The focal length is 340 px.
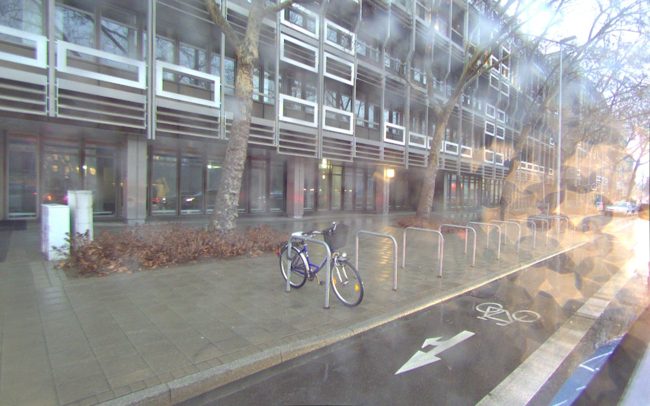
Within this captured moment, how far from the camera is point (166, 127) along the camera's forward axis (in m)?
11.4

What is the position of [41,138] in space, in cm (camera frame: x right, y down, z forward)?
(-1013, -212, 1220)

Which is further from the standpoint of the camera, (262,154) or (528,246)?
(262,154)

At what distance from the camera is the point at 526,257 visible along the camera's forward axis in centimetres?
862

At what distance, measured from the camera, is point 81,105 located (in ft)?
34.4

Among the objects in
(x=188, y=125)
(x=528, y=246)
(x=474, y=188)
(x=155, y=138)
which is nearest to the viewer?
(x=528, y=246)

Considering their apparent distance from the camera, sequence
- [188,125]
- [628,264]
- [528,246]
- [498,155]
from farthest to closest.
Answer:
[498,155] → [188,125] → [528,246] → [628,264]

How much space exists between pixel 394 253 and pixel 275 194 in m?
15.9

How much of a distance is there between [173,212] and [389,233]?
1101 centimetres

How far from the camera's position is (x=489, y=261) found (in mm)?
8067

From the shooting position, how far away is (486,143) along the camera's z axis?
3307 cm

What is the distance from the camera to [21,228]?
979 cm

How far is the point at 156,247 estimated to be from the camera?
274 inches

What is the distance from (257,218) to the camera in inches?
621

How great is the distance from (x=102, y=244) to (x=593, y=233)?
1884 cm

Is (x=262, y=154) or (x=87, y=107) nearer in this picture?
(x=87, y=107)

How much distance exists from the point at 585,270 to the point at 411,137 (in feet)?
56.1

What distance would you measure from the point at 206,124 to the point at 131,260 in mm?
8317

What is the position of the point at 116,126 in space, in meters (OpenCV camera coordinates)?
(-6.77, -2.33, 11.18)

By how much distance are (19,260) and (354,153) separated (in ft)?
45.9

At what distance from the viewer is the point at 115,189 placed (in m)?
14.0

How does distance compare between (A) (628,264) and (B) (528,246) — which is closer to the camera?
(A) (628,264)

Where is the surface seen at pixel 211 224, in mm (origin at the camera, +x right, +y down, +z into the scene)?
(-2735, 624, 8446)
